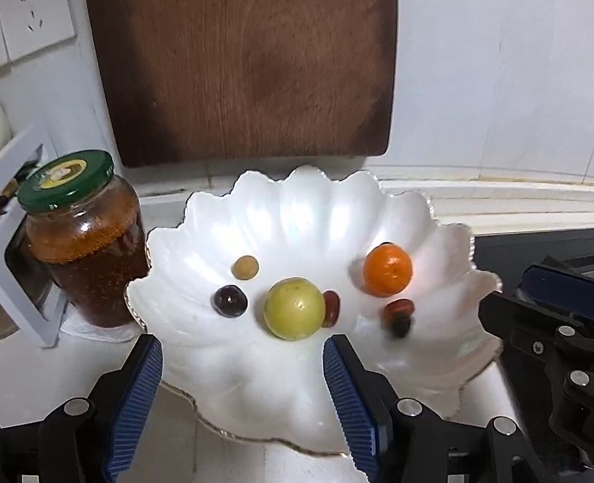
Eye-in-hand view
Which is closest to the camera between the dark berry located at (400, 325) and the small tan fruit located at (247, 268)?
the dark berry
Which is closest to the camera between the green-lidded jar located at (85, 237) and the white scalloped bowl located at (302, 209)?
the green-lidded jar
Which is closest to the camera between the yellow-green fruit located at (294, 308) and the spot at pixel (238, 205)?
the yellow-green fruit located at (294, 308)
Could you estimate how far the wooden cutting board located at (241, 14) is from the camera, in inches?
9.3 inches
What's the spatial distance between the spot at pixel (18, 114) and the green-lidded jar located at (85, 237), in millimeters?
217 millimeters
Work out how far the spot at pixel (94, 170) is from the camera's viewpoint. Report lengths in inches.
8.3 inches
